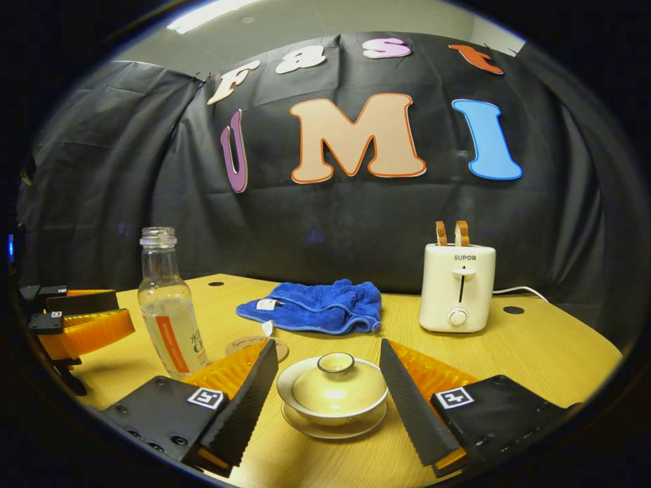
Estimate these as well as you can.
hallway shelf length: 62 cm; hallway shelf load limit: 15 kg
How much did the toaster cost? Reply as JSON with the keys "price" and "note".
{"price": null, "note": "The price can't be told from the photo."}
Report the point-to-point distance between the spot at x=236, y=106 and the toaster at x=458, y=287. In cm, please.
98.9 cm
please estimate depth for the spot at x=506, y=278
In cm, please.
44.6 cm
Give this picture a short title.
Gripper Reaching Toward Tabletop Items
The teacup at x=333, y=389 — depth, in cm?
12.5 cm
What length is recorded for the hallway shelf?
62 cm
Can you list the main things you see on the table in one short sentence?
There is a glass bottle, a blue towel, a lidded bowl on a saucer, a round coaster and a white toaster with bread in it.
